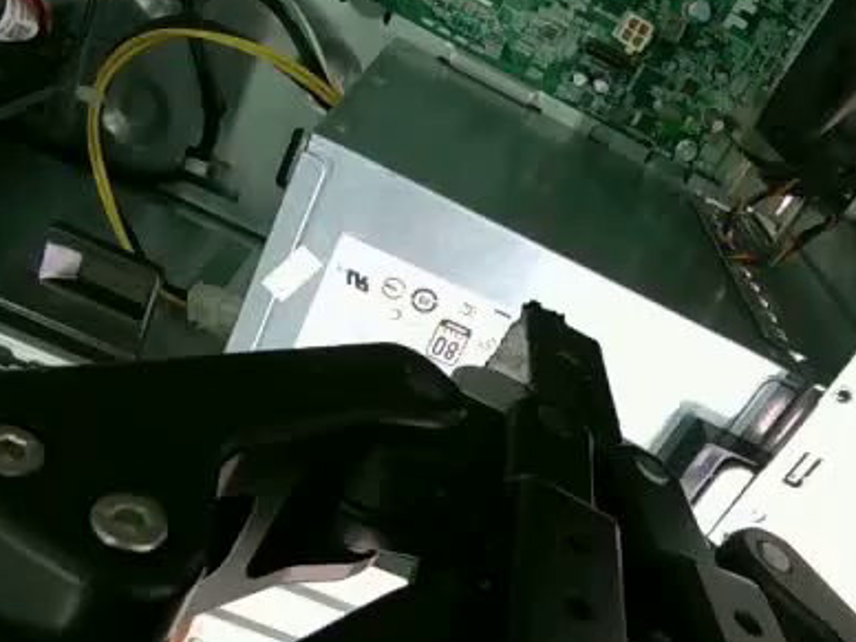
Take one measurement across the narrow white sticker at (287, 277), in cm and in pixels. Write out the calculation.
Physical size ≈ 1.5 cm
Opposite edges: (271, 292), (314, 254)
Apparent size = √((314 - 271)² + (292 - 254)²) = 57 px
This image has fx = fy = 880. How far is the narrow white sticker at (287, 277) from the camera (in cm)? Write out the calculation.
Distance = focal length · physical size / apparent size = 880 · 1.5 / 57 = 23.2 cm
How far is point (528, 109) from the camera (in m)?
0.34
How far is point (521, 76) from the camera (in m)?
0.32
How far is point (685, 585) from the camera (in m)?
0.10
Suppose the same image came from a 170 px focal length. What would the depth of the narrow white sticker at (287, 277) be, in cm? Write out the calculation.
Distance = focal length · physical size / apparent size = 170 · 1.5 / 57 = 4.5 cm
